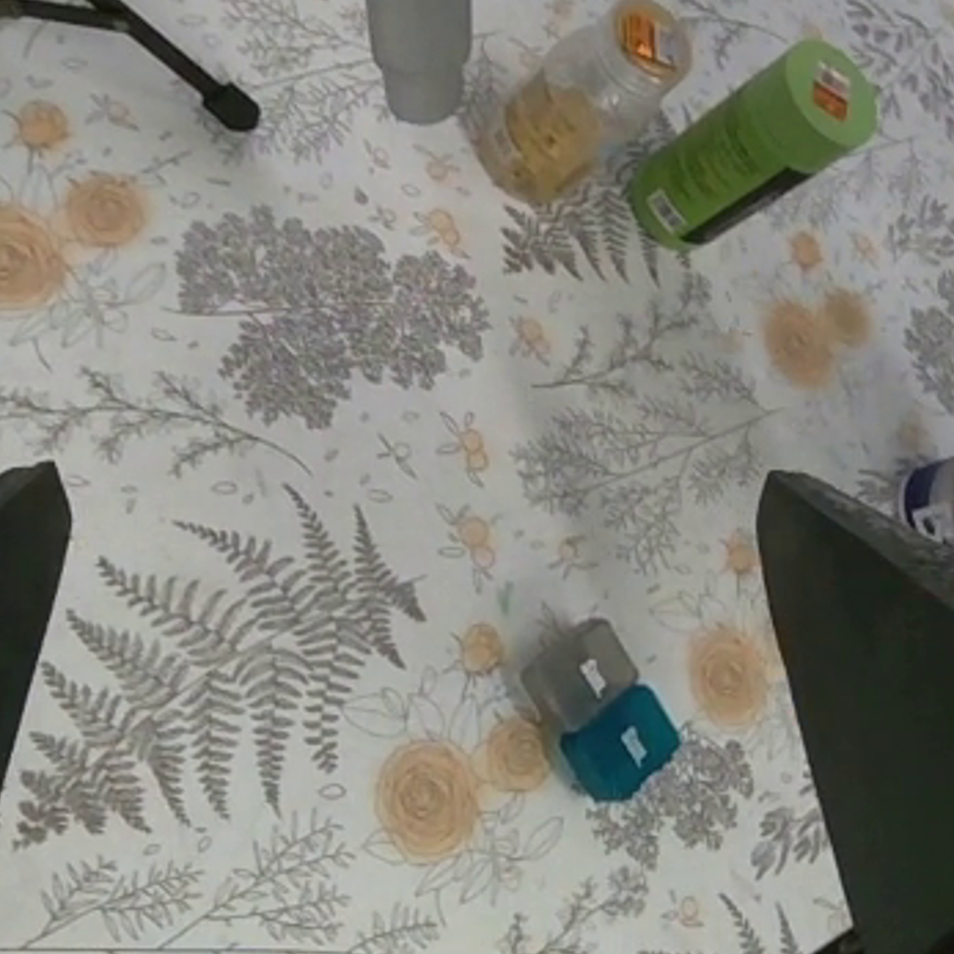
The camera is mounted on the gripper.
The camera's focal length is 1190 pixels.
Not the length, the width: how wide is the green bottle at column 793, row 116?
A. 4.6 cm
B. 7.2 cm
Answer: A
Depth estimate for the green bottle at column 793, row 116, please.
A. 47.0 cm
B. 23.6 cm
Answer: A
